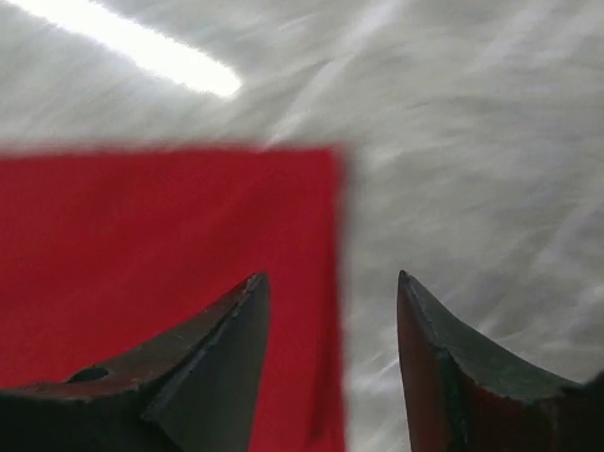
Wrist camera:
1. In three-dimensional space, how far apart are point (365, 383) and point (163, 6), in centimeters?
As the crow flies, point (365, 383) to point (163, 6) is 16.6 centimeters.
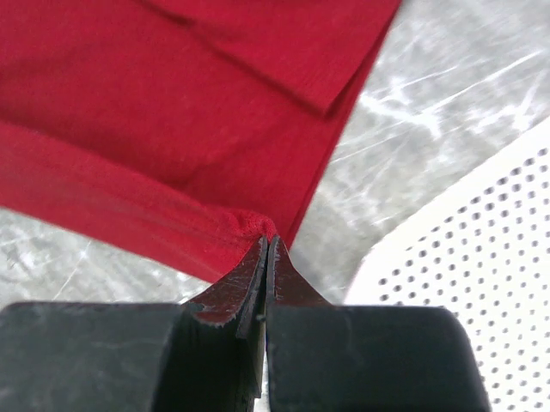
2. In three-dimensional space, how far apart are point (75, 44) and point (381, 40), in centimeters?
As the crow flies, point (75, 44) to point (381, 40) is 22.1 centimeters.
